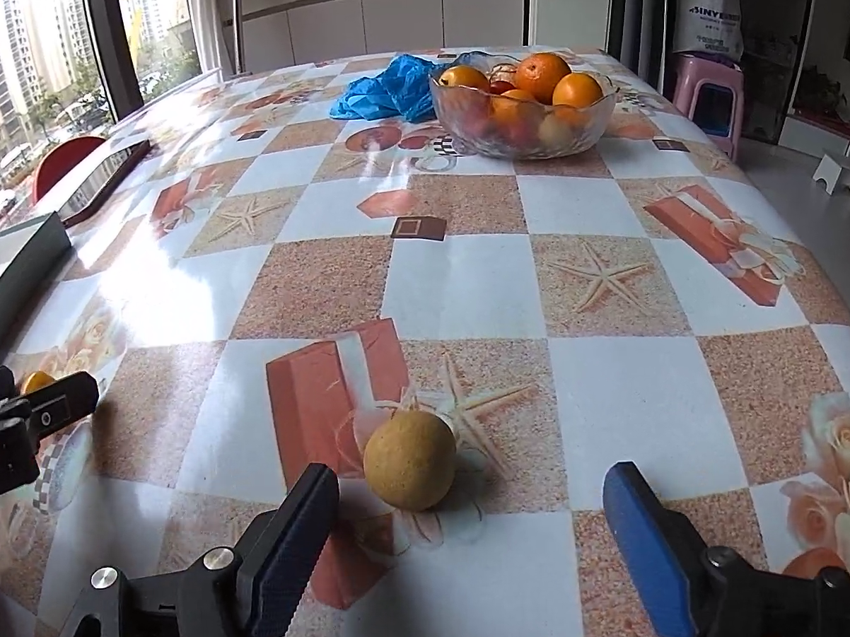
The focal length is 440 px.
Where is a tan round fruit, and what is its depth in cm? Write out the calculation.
Pixel: (411, 454)
Endpoints: (409, 411), (409, 510)
Size in pixels = 510 − 411 = 99 px
True size ≈ 2.6 cm
Distance from the camera = focal length × true size / size in pixels = 440 × 2.6 / 99 = 11.6 cm
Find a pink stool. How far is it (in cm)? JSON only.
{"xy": [710, 87], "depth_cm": 122.1}
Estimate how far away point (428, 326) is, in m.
0.165
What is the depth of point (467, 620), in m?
0.099
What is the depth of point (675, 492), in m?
0.119
